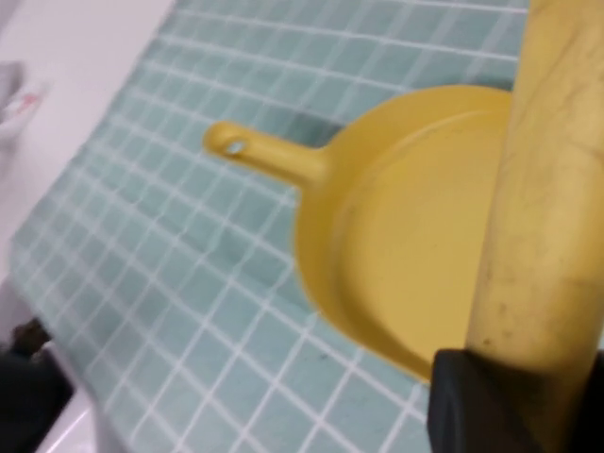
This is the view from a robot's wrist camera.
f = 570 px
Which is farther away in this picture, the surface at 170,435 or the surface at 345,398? the surface at 170,435
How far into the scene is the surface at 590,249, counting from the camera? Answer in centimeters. roughly 9.9 centimetres
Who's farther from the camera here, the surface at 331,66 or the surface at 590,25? the surface at 331,66
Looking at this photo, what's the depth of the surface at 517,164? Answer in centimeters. roughly 10.4 centimetres
